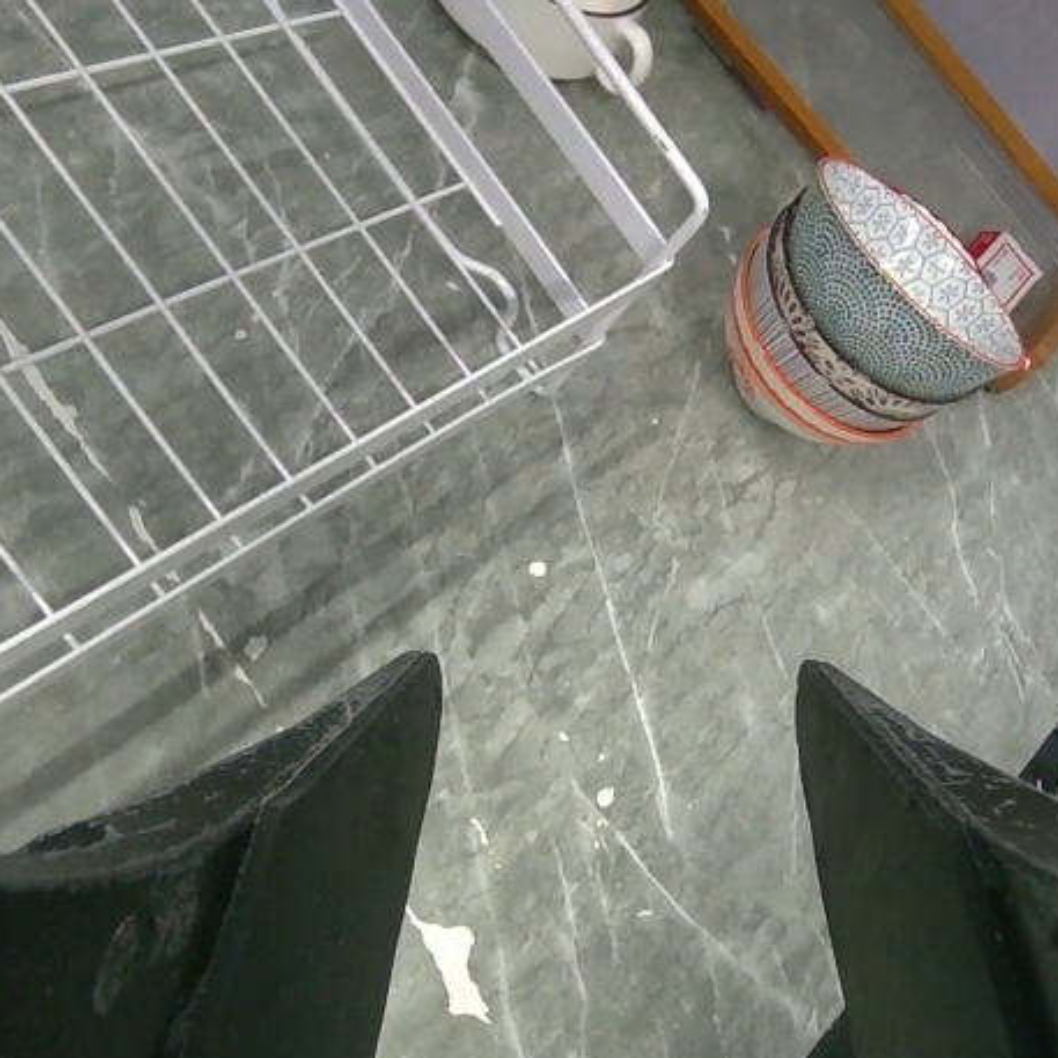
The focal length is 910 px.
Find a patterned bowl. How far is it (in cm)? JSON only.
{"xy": [897, 295], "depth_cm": 32.7}
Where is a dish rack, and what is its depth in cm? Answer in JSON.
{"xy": [181, 554], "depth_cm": 21.5}
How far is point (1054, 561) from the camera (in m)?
0.525
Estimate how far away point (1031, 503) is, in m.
0.531
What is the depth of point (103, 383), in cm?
31.6
